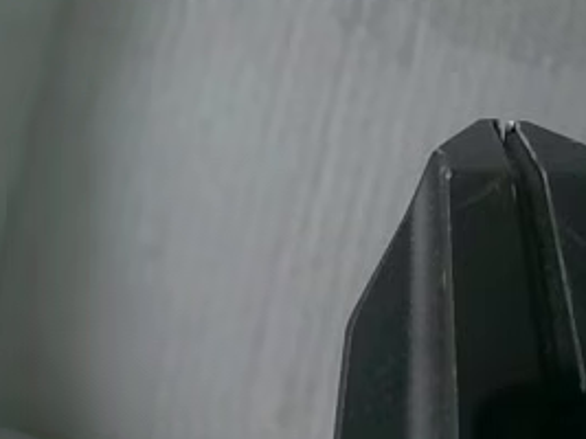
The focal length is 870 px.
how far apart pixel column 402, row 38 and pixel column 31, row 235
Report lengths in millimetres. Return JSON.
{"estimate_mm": 73}
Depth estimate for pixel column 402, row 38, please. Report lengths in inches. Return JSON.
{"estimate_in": 5.4}
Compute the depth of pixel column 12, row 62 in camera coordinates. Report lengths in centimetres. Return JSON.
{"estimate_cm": 15.3}
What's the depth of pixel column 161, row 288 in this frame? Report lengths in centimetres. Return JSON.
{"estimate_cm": 14.9}
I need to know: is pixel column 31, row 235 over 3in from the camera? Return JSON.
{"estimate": true}
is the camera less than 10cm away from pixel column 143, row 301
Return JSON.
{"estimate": false}
